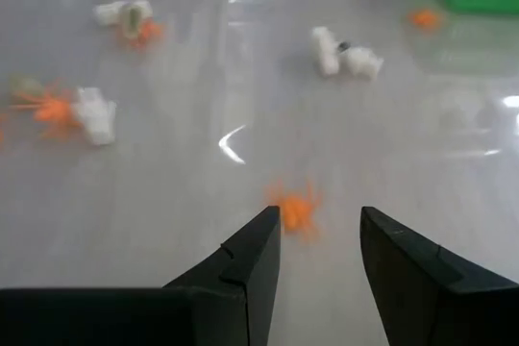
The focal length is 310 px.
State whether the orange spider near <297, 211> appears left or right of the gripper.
Left, that's it.

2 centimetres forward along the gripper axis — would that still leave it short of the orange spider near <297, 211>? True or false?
true

